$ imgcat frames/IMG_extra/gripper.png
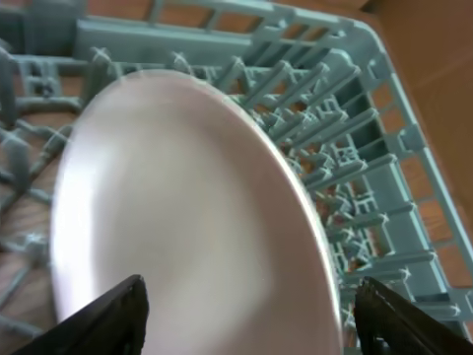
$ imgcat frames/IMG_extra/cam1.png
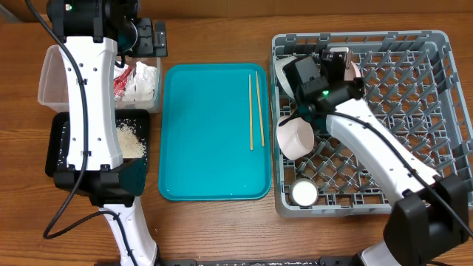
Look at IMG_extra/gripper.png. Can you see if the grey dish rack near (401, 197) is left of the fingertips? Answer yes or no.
No
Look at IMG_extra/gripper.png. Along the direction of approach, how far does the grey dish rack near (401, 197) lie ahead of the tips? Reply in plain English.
Around 25.3 centimetres to go.
